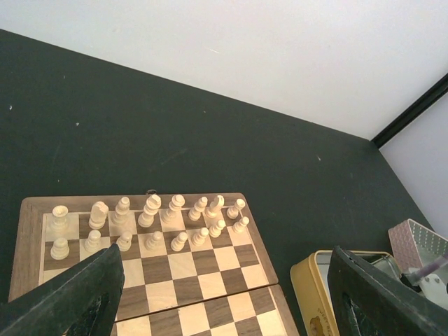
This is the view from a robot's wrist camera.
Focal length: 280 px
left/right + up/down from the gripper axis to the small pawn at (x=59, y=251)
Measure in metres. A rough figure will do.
left by 0.16 m, down by 0.12 m

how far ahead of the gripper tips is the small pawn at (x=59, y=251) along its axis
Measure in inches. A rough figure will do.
5 in

